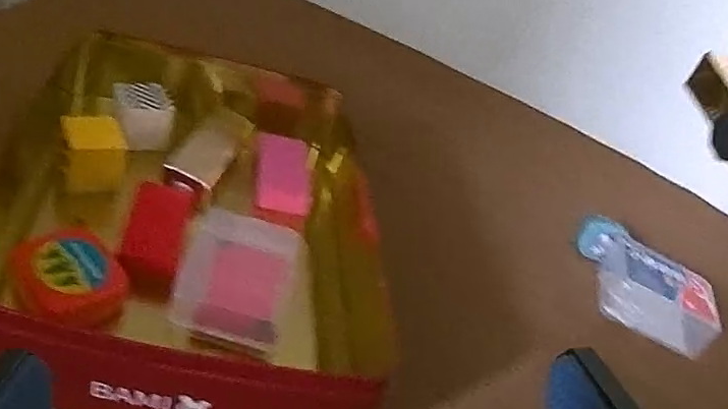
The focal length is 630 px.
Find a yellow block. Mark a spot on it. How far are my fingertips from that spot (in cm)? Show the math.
Where the fingertips would meet: pixel (298, 338), depth ≈ 13.1 cm
Yellow block: pixel (92, 139), depth ≈ 32.4 cm
Forward = object depth - fingertip depth = 32.4 - 13.1 = 19.3 cm
Right of the fingertips ≈ -11.1 cm
Down from the fingertips ≈ -5.4 cm
Distance = √(forward² + right² + down²) = √(19.3² + (-11.1)² + (-5.4)²) = 22.9 cm
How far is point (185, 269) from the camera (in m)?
0.286
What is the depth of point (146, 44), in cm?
39.6
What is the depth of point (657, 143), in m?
0.592
